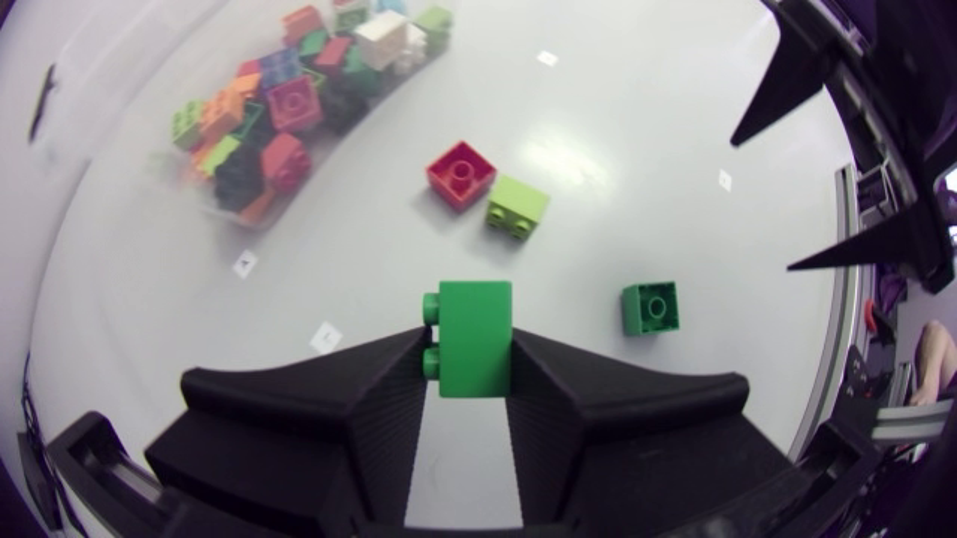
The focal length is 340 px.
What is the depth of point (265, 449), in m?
0.036
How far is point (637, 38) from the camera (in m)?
0.281
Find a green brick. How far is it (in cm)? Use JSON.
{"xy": [474, 336], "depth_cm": 9.5}
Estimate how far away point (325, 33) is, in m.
0.140
